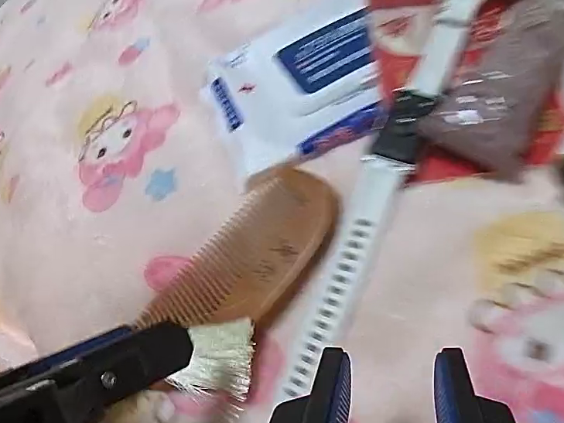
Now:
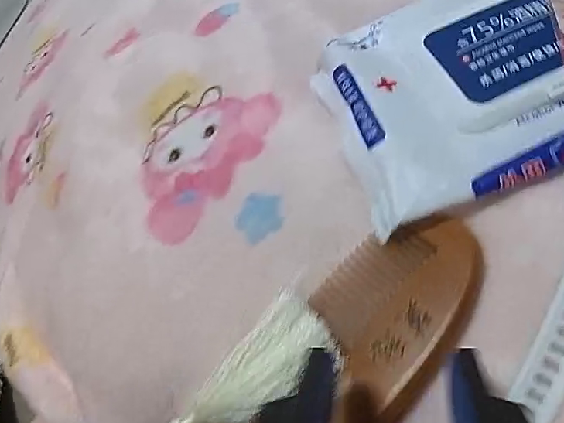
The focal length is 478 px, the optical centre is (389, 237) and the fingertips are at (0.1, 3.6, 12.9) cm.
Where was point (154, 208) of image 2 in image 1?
[87, 190]
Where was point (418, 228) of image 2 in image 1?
[265, 178]
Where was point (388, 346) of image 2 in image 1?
[264, 271]
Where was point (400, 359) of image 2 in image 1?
[273, 279]
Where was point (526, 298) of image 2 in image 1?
[344, 219]
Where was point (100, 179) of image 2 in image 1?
[45, 177]
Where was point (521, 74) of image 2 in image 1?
[341, 70]
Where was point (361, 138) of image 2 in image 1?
[227, 125]
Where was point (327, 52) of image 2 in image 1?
[209, 70]
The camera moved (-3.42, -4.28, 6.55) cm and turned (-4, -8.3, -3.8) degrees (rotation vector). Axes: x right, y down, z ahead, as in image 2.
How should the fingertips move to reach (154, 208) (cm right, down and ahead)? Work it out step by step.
In image 1: (87, 190)
Lens distortion: too large to triangulate
Depth by eye ≈ 19.8 cm
Right of the camera ≈ -10.7 cm
Down from the camera ≈ -1.3 cm
From the fingertips = (right, down, depth) - fingertips = (-10.7, -1.3, 19.8) - (0.1, 3.6, 12.9) = (-10.8, -4.9, 6.9) cm
Would closing now pinch that exact spot? no
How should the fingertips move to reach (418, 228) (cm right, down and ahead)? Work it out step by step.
In image 1: (265, 178)
Lens distortion: small
With the camera's turn undone = (265, 178) rotated by (4, 8.3, 3.8) degrees = (341, 140)
Shift in y = 140 - 228 = -88 px
Pixels from centre = 140 - 237 = -97 px
Depth = (focal length × move down - pixels from centre × move ahead) / shift = (478 × (-4.28) - (-97) × 6.55) / (-88) = (-2045.84 - (-635.35)) / (-88) = -1410.49 / (-88) = 16.0 cm
Right of the camera = (x - centre x) × depth / focal length = (418 - 389) × 16.0 / 478 = 1.0 cm
Down from the camera = (y - centre y) × depth / focal length = (228 - 237) × 16.0 / 478 = -0.3 cm
From the fingertips = (right, down, depth) - fingertips = (1.0, -0.3, 16.0) - (0.1, 3.6, 12.9) = (0.9, -3.9, 3.1) cm
Would closing now pinch that exact spot? no
